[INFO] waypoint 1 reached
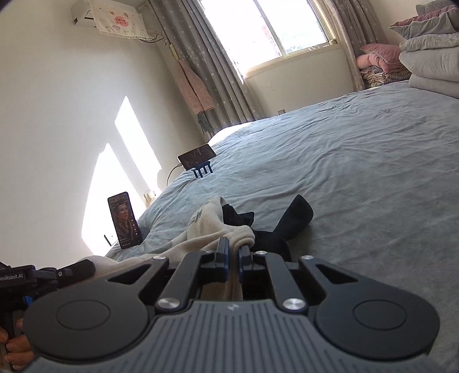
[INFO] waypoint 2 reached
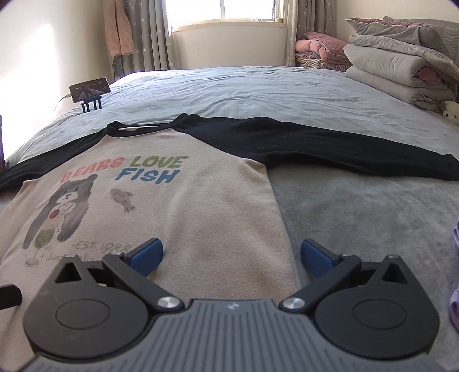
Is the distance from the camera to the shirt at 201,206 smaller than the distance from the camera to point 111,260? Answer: no
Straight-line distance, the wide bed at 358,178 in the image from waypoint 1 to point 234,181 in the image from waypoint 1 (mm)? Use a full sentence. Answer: A straight line from the wide bed at 358,178 in the image from waypoint 1 to point 234,181 in the image from waypoint 1 would be 398 millimeters long.
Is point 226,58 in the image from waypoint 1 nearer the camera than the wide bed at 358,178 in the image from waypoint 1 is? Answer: no
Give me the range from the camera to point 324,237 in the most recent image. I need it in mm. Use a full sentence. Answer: The photo places point 324,237 in the most recent image at a depth of 152 millimeters.
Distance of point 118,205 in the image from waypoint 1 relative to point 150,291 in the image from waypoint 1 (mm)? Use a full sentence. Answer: A string stretched from point 150,291 in the image from waypoint 1 to point 118,205 in the image from waypoint 1 would measure 610 millimeters.
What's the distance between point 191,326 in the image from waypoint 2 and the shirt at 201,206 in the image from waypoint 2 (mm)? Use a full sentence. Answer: The shirt at 201,206 in the image from waypoint 2 lies at a distance from point 191,326 in the image from waypoint 2 of about 143 millimeters.
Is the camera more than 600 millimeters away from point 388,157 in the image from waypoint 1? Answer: no
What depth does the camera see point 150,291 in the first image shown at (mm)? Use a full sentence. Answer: The distance from the camera to point 150,291 in the first image shown is 62 millimeters.
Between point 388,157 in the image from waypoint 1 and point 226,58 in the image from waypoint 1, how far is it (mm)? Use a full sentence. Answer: The distance separating point 226,58 in the image from waypoint 1 and point 388,157 in the image from waypoint 1 is roughly 2272 millimeters.
